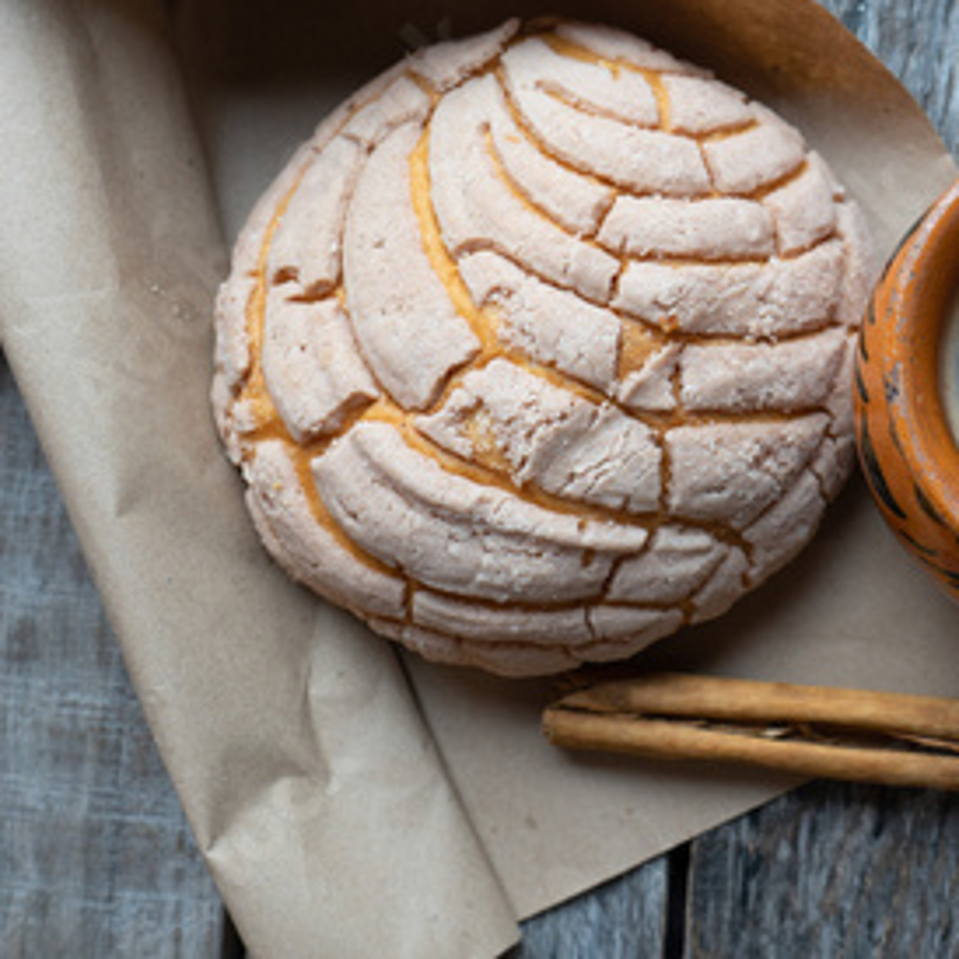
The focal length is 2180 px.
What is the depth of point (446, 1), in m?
0.392
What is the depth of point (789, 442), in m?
0.364
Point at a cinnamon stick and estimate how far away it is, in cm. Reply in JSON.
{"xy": [810, 733], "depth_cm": 38.3}
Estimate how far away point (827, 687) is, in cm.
38.5
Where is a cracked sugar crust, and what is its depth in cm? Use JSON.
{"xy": [544, 351], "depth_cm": 35.2}
